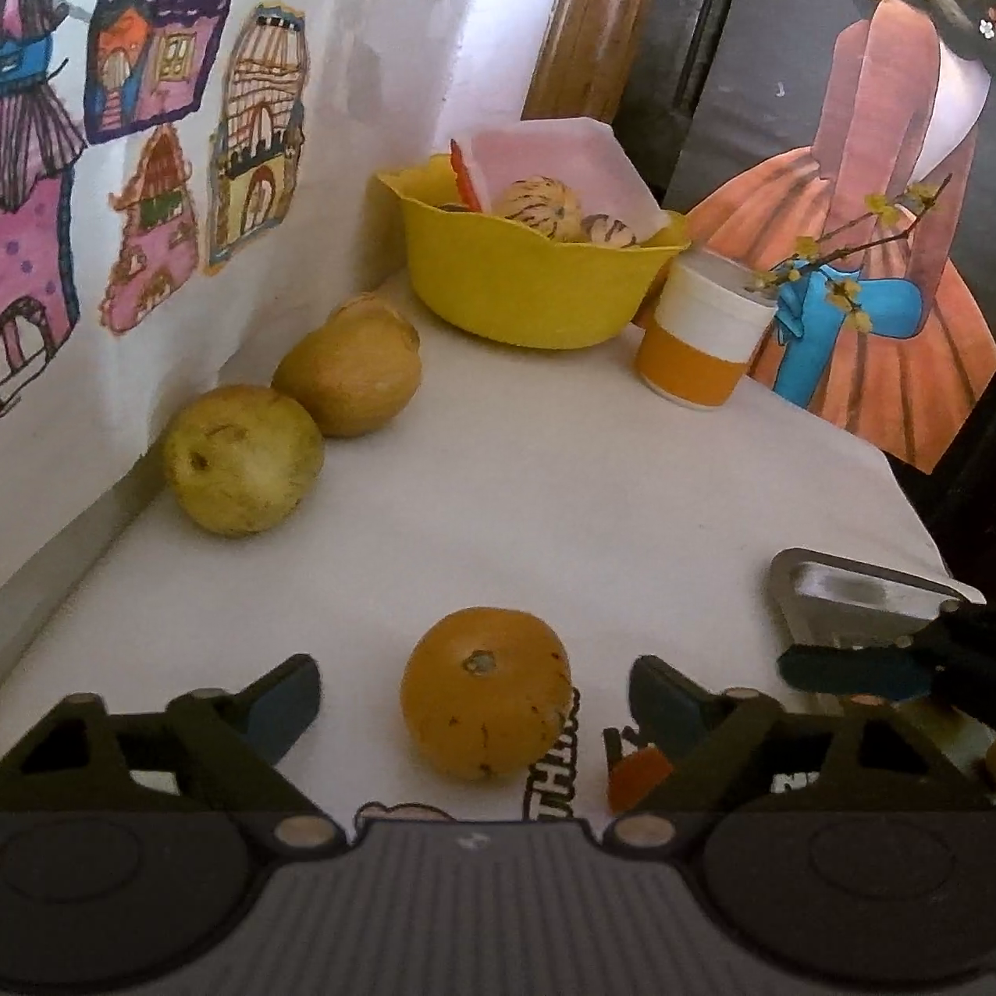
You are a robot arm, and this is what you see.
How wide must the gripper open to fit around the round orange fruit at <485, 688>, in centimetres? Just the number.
4.3
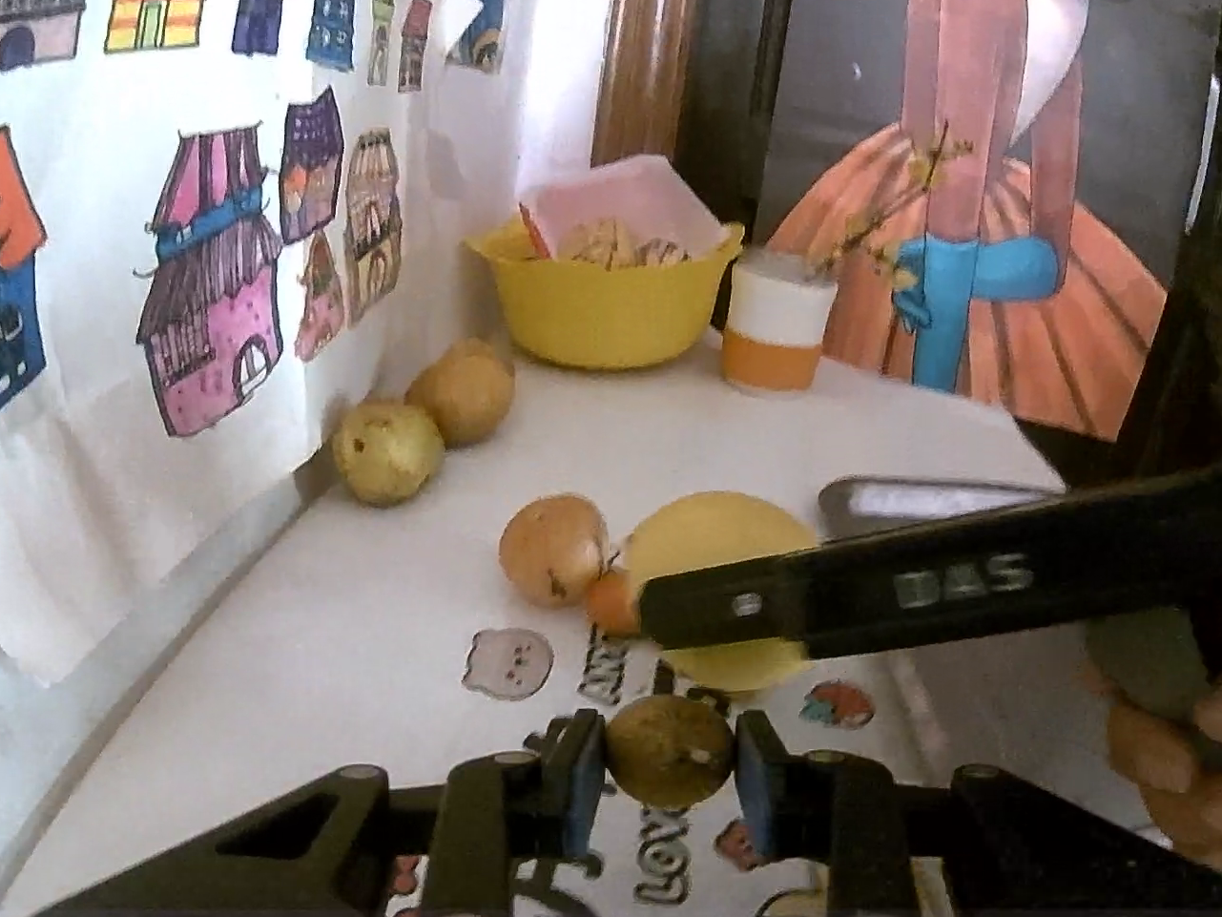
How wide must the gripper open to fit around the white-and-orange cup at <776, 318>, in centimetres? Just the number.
7.4
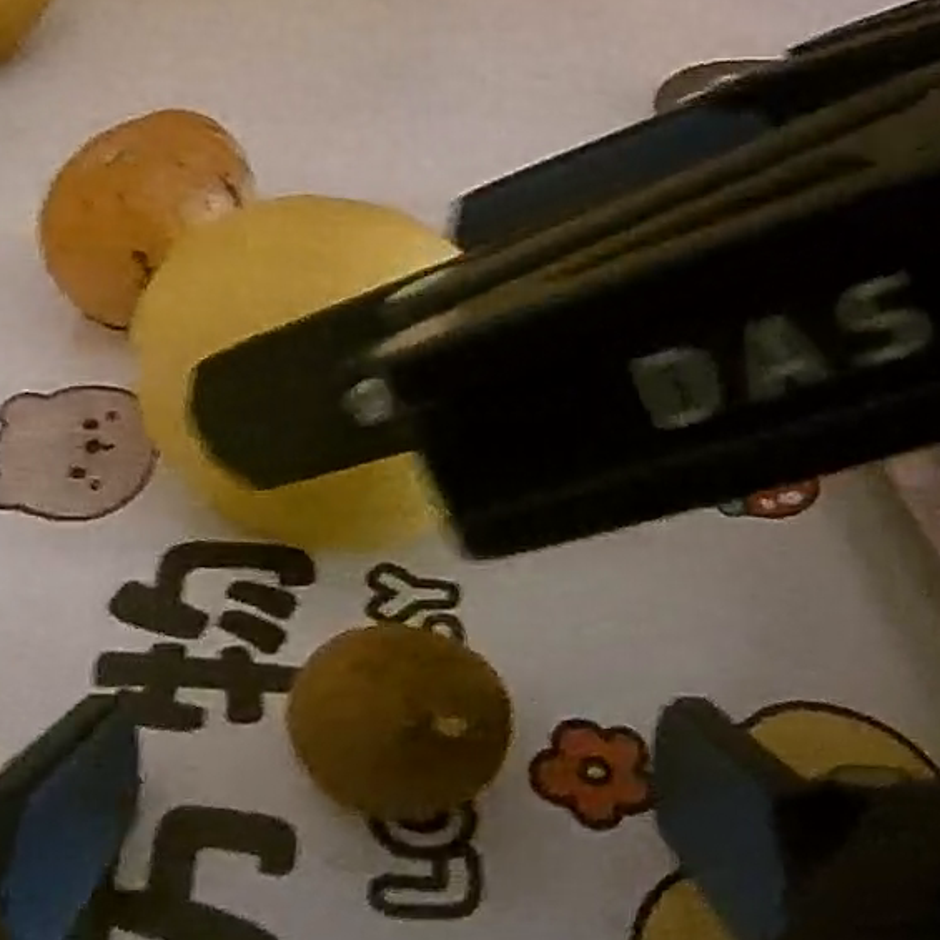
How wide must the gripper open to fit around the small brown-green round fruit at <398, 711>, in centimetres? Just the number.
2.9
